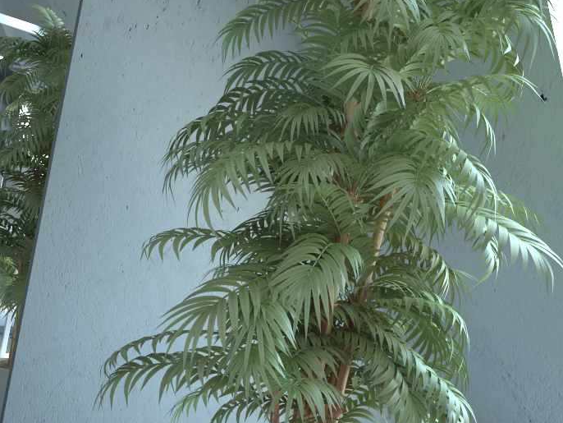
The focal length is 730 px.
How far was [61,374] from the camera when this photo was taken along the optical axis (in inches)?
95.6

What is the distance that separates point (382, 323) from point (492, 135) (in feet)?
3.22

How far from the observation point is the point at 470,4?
148cm

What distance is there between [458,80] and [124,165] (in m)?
1.38

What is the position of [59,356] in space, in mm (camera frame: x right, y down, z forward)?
(-748, 487, 2421)

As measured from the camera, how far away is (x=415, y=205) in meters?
1.31

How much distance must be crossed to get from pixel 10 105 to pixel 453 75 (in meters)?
1.42

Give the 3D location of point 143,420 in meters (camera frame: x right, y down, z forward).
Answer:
(-0.50, 0.76, 2.62)

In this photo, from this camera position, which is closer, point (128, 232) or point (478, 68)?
point (478, 68)

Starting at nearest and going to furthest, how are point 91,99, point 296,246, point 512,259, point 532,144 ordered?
1. point 512,259
2. point 296,246
3. point 532,144
4. point 91,99

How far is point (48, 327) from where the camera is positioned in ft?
7.84

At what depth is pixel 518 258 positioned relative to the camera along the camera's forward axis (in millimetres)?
2519

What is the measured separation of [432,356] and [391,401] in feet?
5.80

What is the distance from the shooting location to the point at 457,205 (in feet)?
4.90

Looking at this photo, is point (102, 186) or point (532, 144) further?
point (102, 186)

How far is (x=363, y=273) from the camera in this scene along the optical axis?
170cm

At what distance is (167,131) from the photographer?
2.60m

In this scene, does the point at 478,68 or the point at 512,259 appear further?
the point at 478,68

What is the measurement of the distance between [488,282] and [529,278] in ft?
0.63

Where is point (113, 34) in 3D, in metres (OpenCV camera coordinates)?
(-0.57, -0.59, 2.46)

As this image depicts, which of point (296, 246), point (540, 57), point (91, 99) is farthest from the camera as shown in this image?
point (91, 99)

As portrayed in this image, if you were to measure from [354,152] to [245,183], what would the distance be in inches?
12.2

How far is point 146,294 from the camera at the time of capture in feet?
8.51
